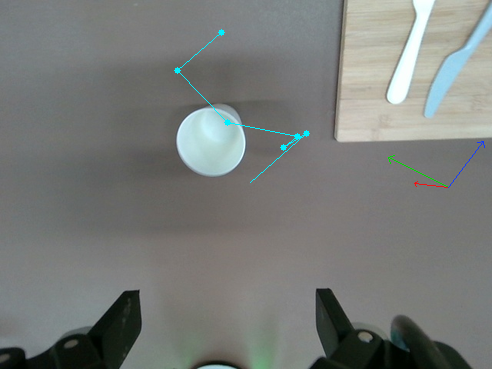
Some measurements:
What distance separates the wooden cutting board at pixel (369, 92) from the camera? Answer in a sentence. The camera sees the wooden cutting board at pixel (369, 92) at a depth of 35.7 centimeters.
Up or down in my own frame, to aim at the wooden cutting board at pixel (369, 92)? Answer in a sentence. For pointing at the wooden cutting board at pixel (369, 92), the required shift in the wrist image is up.
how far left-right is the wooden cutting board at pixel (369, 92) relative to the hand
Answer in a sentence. The horizontal offset in the image from the tool tip to the wooden cutting board at pixel (369, 92) is 16.0 centimeters to the right.
